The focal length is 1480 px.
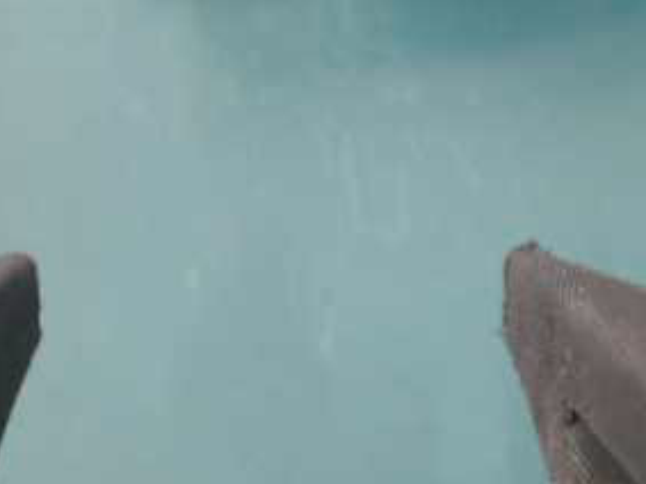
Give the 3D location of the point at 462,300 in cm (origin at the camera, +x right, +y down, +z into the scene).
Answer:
(2.8, 1.2, 30.1)

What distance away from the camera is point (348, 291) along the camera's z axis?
302mm

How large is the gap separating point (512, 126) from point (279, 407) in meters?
0.079

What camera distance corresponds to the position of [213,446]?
0.945ft

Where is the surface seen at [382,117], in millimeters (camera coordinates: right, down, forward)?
(13, -27, 318)

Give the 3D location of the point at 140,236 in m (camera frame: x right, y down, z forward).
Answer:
(-0.038, -0.001, 0.307)

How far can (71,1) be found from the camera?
33.1cm

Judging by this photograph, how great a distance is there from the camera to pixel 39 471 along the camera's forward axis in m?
0.286

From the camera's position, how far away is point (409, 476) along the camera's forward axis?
0.286m

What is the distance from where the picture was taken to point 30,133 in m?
0.317

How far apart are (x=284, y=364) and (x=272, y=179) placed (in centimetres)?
4.1

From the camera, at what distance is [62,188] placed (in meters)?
0.311

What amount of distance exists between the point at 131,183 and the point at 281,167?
0.032 metres

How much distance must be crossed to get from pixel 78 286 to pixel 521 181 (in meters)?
0.094

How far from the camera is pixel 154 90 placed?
32.1 cm

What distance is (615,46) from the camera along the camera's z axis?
0.325 metres

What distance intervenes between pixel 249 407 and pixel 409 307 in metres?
0.038

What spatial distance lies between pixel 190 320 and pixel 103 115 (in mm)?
52
